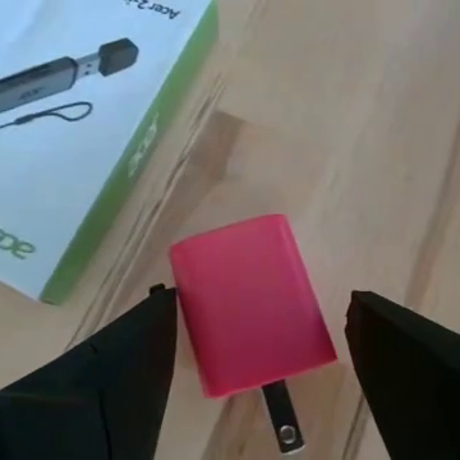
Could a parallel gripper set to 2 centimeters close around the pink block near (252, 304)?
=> no
